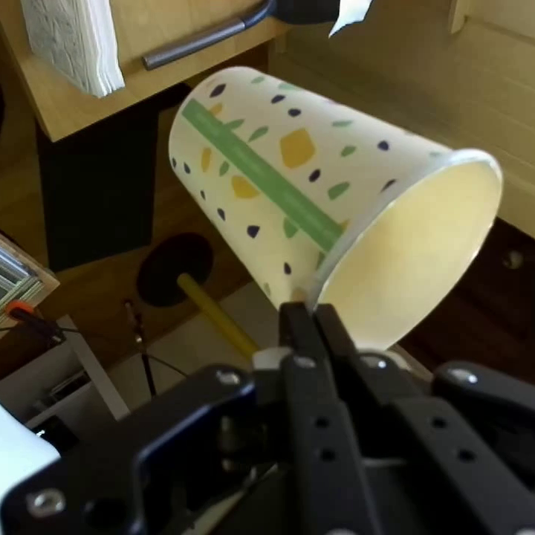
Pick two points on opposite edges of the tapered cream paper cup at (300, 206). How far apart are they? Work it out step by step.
True size ≈ 12.5 cm
Edge pixels: (171, 160), (467, 266)
Apparent size = √((467 − 171)² + (266 − 160)²) = 314 px
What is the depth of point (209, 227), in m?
2.185
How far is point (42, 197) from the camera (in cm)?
166.2
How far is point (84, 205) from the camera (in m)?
1.770
